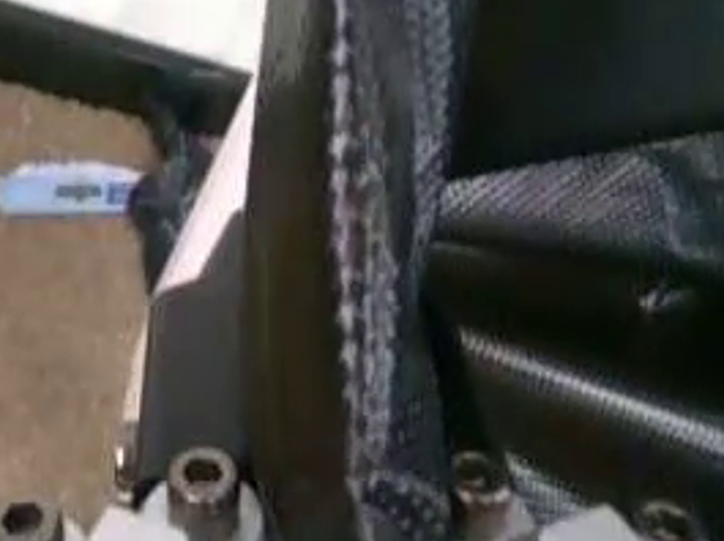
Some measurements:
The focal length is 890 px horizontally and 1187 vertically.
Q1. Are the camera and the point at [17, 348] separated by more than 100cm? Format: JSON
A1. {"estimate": false}

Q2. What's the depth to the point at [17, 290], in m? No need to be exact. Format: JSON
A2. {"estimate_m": 0.48}

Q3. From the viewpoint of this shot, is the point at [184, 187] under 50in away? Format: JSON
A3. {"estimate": true}

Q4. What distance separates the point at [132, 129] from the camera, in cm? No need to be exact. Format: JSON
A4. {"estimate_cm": 56}

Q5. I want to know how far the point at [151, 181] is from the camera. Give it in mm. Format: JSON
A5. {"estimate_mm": 559}

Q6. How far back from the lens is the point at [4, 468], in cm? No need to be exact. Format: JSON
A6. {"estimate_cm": 45}

